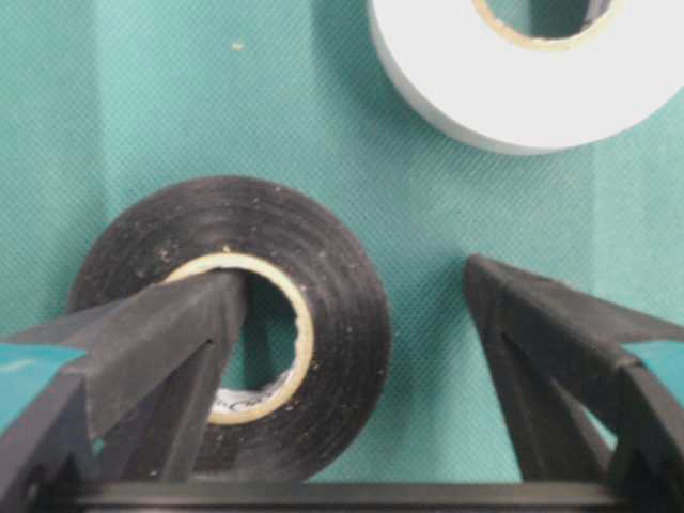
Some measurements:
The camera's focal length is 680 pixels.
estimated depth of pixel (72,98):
15.4 centimetres
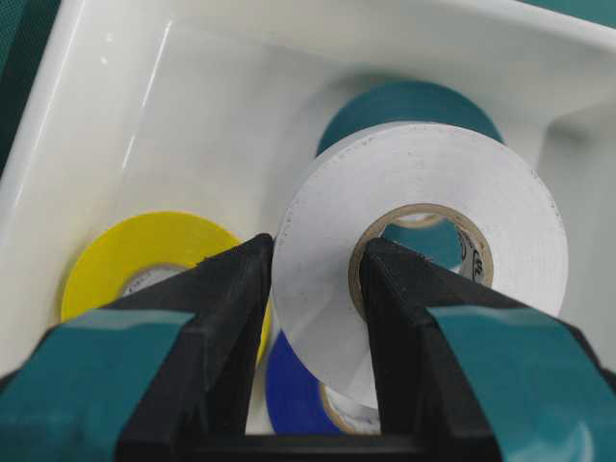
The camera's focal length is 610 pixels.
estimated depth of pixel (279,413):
21.4 centimetres
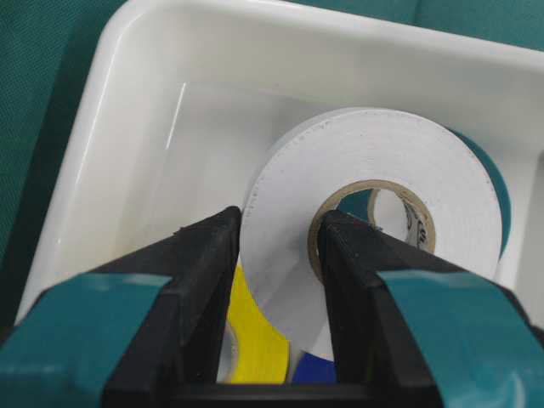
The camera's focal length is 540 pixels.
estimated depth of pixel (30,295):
18.3 centimetres
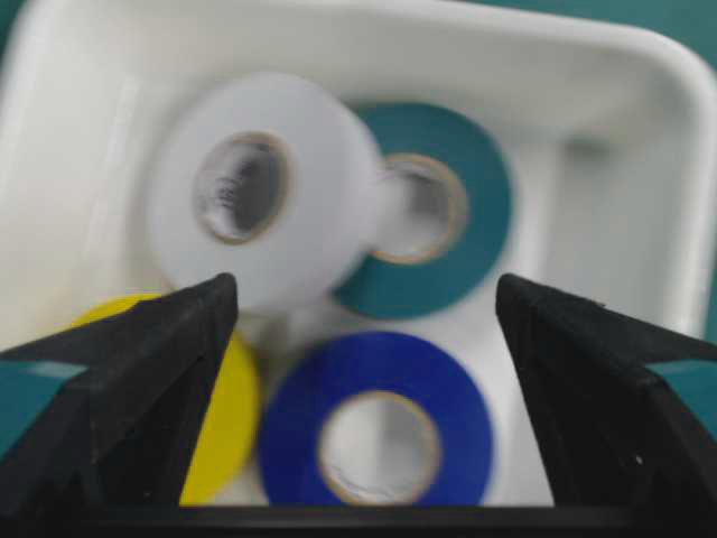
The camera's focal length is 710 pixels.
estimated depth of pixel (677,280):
20.1 centimetres
